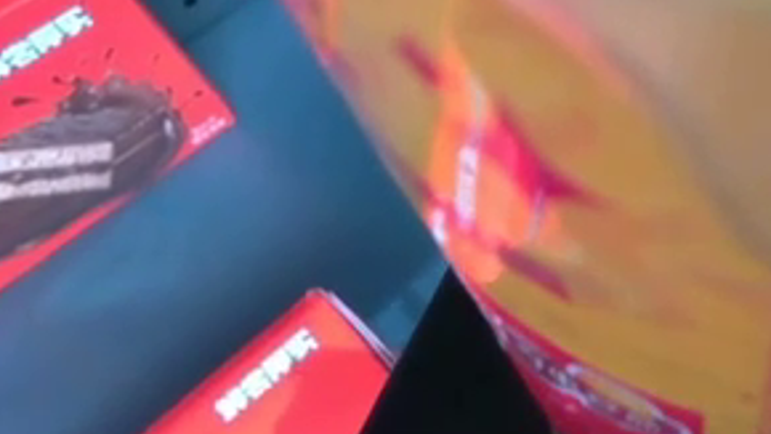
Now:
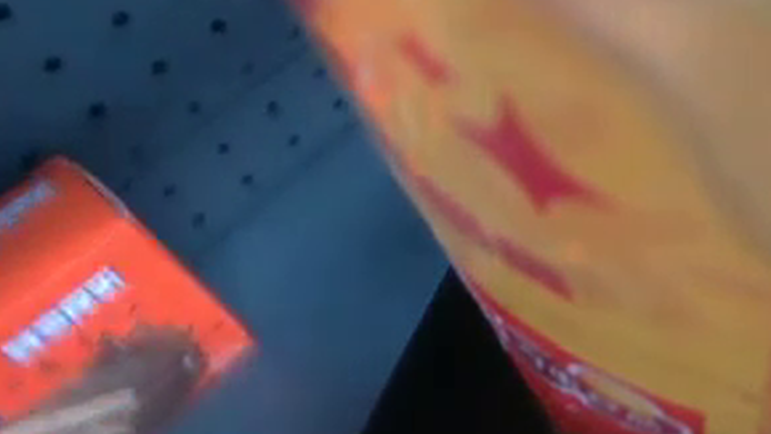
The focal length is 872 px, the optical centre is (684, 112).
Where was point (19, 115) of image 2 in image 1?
out of view
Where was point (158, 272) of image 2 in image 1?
[135, 24]
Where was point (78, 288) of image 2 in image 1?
[50, 24]
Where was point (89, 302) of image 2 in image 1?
[60, 37]
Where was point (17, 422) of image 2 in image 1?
out of view
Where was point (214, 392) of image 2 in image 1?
[196, 165]
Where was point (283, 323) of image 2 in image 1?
[267, 107]
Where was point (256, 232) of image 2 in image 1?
[249, 21]
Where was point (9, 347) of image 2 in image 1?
out of view
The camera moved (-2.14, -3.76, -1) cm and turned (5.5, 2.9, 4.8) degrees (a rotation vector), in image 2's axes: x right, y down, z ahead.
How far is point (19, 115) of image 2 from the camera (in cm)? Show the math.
In image 1: out of view, so can't triangulate
Estimated depth: about 27.1 cm
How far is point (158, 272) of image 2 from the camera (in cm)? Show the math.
In image 1: (135, 24)
Lens distortion: small
Corrected for the turn = (135, 24) rotated by (-5.5, -2.9, -4.8) degrees = (71, 156)
Parallax in y = 156 - 272 = -116 px
Pixels from centre = 156 - 112 = 44 px
Depth = (focal length * move down - pixels from centre * move ahead) / parallax = (872 * (-3.76) - 44 * (-1)) / (-116) = (-3278.72 - (-44)) / (-116) = -3234.72 / (-116) = 27.9 cm
